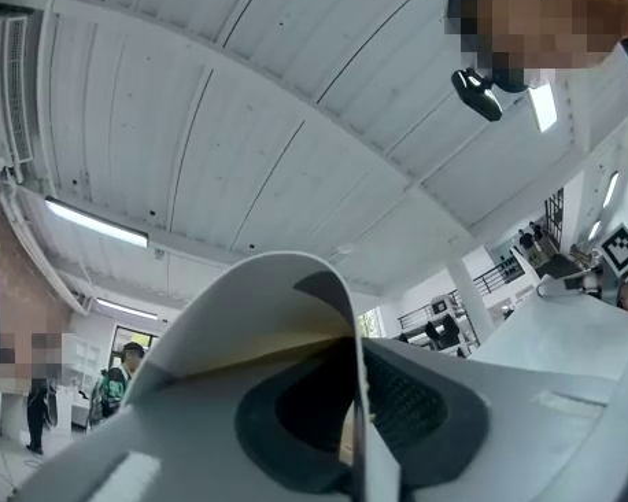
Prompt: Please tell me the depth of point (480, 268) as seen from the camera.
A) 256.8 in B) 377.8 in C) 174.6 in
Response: A

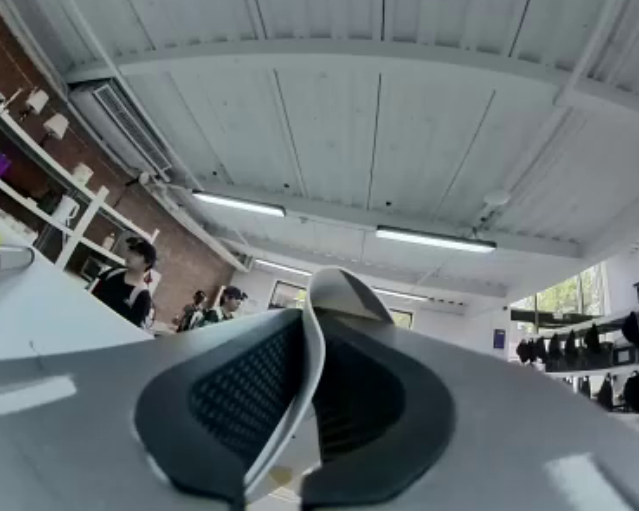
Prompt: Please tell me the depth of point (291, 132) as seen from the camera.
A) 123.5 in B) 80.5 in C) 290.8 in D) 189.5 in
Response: B

